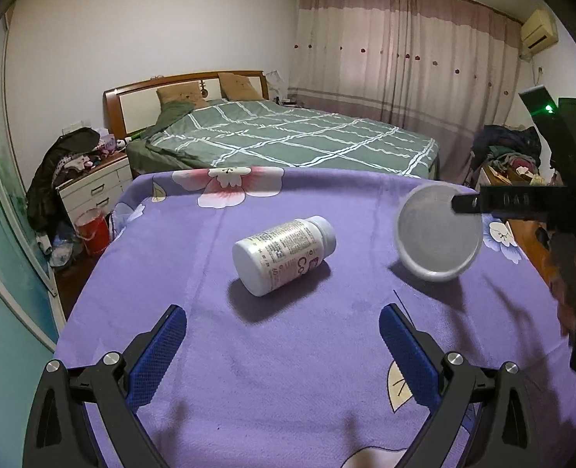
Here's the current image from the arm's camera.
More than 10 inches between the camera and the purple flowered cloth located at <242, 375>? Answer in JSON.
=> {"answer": false}
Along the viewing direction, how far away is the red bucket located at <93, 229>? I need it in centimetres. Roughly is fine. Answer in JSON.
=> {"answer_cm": 115}
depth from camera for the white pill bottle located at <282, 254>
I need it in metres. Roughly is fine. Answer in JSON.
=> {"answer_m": 0.18}
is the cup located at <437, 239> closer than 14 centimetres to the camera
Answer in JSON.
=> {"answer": false}
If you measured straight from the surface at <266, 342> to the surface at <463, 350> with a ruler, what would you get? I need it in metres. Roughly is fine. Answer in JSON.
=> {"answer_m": 0.17}
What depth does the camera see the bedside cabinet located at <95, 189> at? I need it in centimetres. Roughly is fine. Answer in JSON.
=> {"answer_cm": 123}
